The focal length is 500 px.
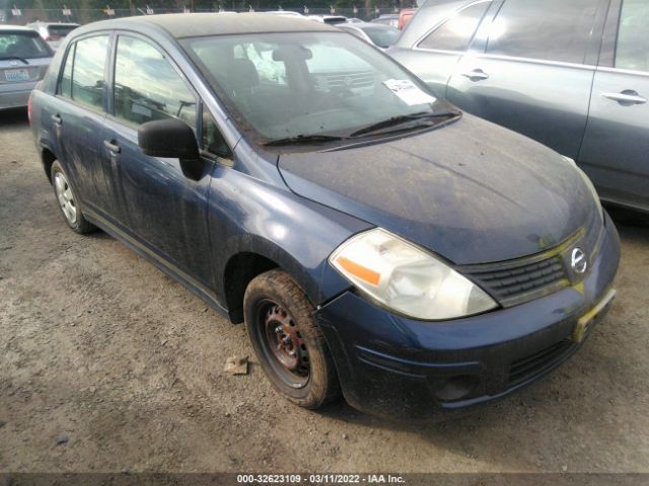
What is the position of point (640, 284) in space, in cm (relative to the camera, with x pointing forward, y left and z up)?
(311, -197, -26)

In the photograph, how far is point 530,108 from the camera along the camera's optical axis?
12.3 ft

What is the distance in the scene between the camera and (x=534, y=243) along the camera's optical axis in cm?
194

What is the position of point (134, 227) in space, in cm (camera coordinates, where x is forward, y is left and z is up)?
(307, 117, 10)

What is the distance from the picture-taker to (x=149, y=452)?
212 cm

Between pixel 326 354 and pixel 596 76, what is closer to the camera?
pixel 326 354

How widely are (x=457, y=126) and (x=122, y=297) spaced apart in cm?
235

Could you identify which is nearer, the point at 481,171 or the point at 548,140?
the point at 481,171

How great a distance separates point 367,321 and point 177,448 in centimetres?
104

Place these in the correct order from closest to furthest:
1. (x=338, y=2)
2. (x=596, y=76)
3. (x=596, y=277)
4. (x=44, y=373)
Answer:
(x=596, y=277) < (x=44, y=373) < (x=596, y=76) < (x=338, y=2)

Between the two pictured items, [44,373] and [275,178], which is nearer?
[275,178]

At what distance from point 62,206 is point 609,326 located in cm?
411

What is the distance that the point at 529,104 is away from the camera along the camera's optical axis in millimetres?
3738

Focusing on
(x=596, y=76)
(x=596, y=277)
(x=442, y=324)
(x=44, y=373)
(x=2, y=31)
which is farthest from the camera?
(x=2, y=31)

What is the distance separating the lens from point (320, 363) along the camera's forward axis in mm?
2043

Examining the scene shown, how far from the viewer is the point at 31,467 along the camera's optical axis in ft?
6.79

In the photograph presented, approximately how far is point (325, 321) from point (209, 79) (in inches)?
52.2

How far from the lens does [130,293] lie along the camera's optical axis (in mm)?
3295

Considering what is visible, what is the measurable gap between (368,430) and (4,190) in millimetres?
4755

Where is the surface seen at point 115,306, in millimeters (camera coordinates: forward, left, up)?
(3152, 1322, -400)

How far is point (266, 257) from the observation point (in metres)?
2.20

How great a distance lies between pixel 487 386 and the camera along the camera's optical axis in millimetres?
1853

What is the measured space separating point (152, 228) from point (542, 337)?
210 cm
